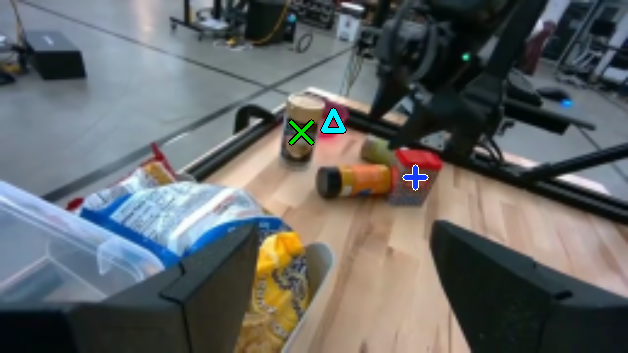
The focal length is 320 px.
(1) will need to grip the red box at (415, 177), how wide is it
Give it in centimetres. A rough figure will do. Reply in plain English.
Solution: Looks like 6 centimeters.
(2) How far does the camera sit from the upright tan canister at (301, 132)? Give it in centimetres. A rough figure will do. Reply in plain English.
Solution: Around 49 centimeters.
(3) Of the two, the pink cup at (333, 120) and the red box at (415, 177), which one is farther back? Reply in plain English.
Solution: My answer is the pink cup.
